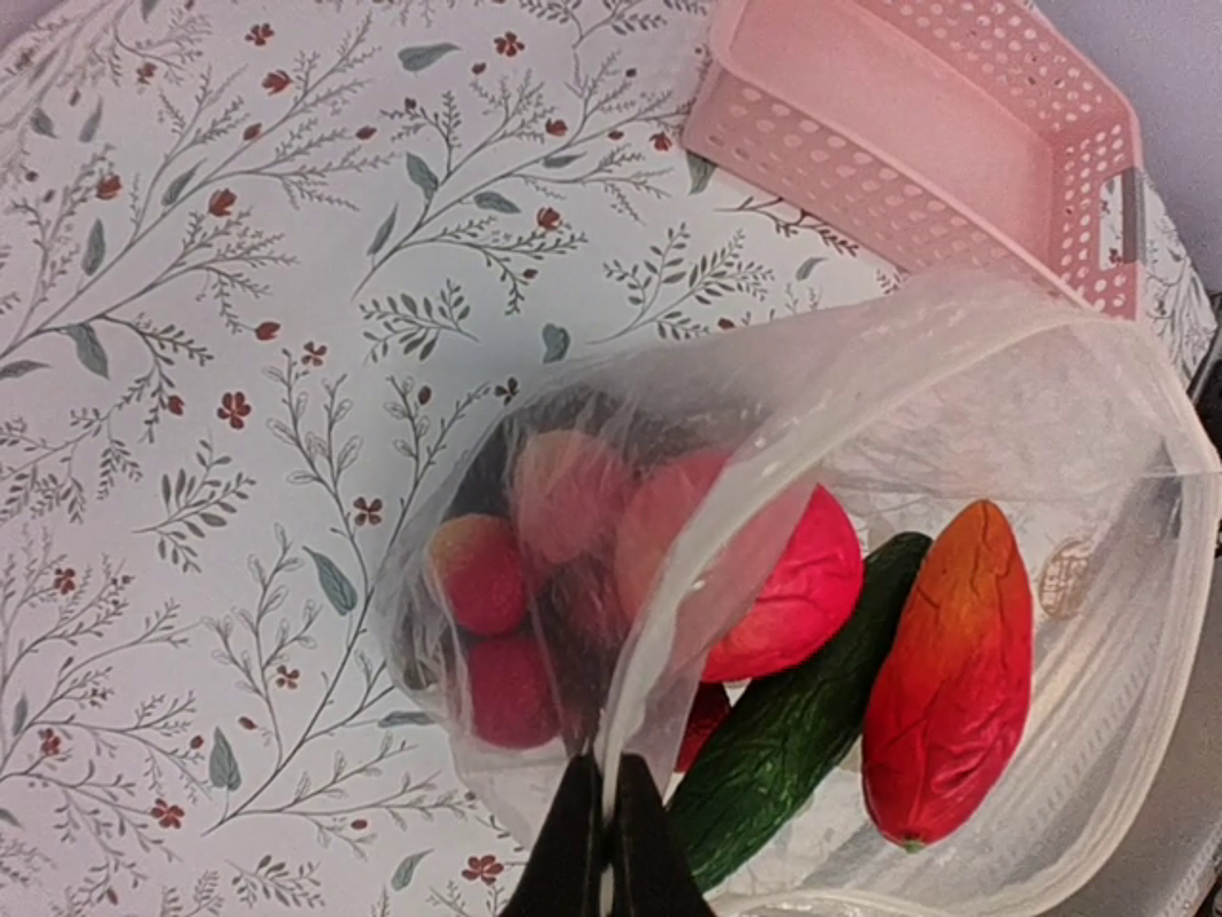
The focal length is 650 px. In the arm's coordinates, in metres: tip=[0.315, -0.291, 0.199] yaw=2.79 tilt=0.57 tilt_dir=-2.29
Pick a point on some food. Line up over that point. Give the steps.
Food: pixel (951, 688)
Where the gripper would land: (534, 648)
Offset right in the picture ≈ 0.102 m
Offset up in the picture ≈ -0.007 m
Picture right, in the arm's axes = (cos(yaw), sin(yaw)) = (cos(2.79), sin(2.79)) = (-0.939, 0.344)
Picture up, in the arm's axes = (-sin(yaw), cos(yaw)) = (-0.344, -0.939)
Move = offset right · picture right + offset up · picture up = 0.102 · (-0.939, 0.344) + (-0.007) · (-0.344, -0.939) = (-0.093, 0.042) m
New position = tip + move = (0.315, -0.291) + (-0.093, 0.042) = (0.222, -0.249) m
Length of the move = √((-0.093)² + 0.042²) = 0.102 m
Lined up before the move (within 0.02 m)? 0.102 ≥ 0.02, so no
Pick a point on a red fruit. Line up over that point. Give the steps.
Red fruit: pixel (482, 593)
Where the gripper would land: (534, 648)
Offset right in the picture ≈ -0.015 m
Offset up in the picture ≈ 0.016 m
Picture right, in the arm's axes = (cos(yaw), sin(yaw)) = (cos(2.79), sin(2.79)) = (-0.939, 0.344)
Picture up, in the arm's axes = (-sin(yaw), cos(yaw)) = (-0.344, -0.939)
Move = offset right · picture right + offset up · picture up = -0.015 · (-0.939, 0.344) + 0.016 · (-0.344, -0.939) = (0.009, -0.020) m
New position = tip + move = (0.315, -0.291) + (0.009, -0.020) = (0.324, -0.311) m
Length of the move = √(0.009² + (-0.020)²) = 0.022 m
Lined up before the move (within 0.02 m)? 0.022 ≥ 0.02, so no
